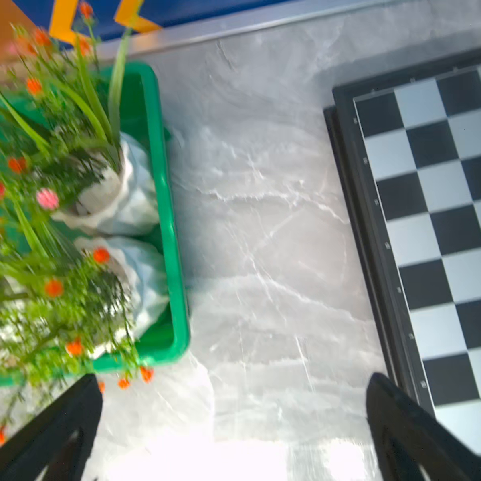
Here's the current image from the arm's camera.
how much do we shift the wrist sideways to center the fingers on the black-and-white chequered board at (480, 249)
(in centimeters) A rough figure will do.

20 right

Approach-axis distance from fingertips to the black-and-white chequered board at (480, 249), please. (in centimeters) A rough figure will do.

13

